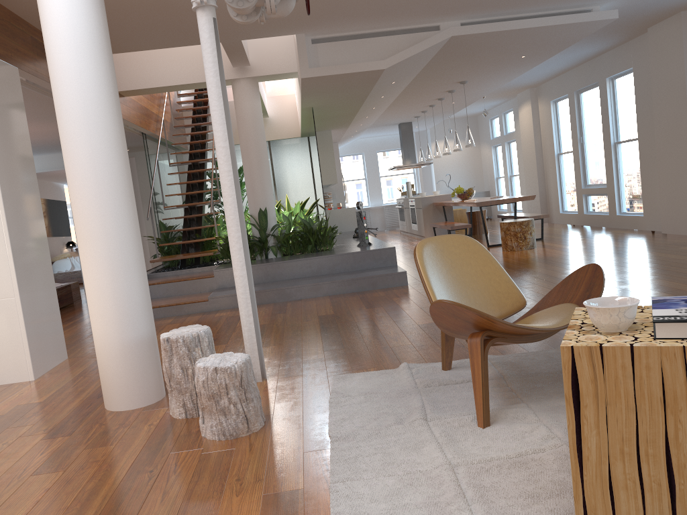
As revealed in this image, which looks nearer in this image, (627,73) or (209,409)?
(209,409)

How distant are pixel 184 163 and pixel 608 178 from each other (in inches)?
264

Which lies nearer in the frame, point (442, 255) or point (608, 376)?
point (608, 376)

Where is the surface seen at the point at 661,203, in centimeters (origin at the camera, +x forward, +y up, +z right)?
(797, 72, 427)

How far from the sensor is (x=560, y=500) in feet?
5.92

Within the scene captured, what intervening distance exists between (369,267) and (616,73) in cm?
515

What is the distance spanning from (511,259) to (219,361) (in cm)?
536

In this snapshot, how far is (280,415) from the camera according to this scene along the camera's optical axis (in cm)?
285

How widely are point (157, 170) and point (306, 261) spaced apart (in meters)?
3.63

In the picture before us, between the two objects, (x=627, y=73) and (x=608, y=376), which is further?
(x=627, y=73)

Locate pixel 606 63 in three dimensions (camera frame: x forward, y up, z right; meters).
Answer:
(9.13, 2.98, 4.03)

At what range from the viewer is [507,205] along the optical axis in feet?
46.9

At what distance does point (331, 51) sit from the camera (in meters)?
6.25

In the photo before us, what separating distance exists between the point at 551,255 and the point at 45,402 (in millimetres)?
5753

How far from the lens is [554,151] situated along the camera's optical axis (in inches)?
446

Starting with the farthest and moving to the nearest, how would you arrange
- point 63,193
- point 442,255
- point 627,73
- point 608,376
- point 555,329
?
point 63,193, point 627,73, point 442,255, point 555,329, point 608,376

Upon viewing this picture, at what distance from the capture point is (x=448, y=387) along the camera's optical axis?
115 inches

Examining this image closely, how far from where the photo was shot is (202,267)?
7.28 m

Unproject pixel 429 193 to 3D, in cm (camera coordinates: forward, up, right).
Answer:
(1624, 175, 235)

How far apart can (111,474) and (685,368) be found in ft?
6.91

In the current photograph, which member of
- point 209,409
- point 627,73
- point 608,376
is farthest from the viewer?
point 627,73

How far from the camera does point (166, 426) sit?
2882 millimetres

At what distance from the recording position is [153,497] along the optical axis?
7.08 ft
